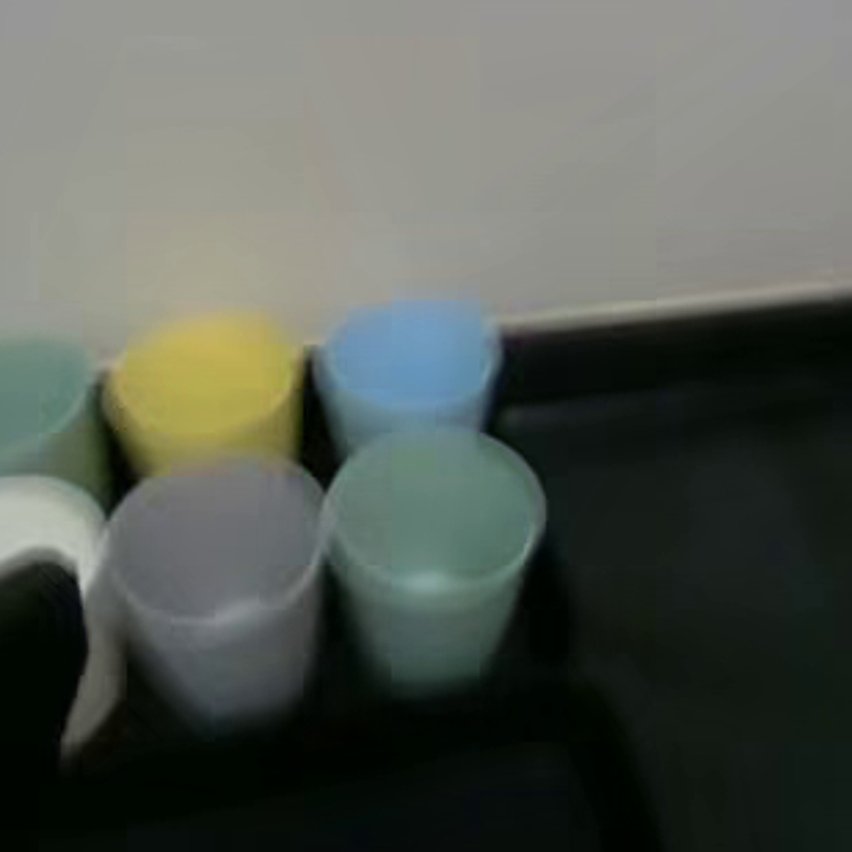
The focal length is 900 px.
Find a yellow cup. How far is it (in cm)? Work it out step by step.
Location: (199, 398)
Endpoints: (106, 404), (298, 380)
Size in pixels = √((298 − 106)² + (404 − 380)²) = 193 px
Real size ≈ 7.5 cm
Depth = focal length × real size / size in pixels = 900 × 7.5 / 193 = 35.0 cm
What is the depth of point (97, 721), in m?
0.32
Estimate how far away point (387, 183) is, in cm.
39.7
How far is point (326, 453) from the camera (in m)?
0.41
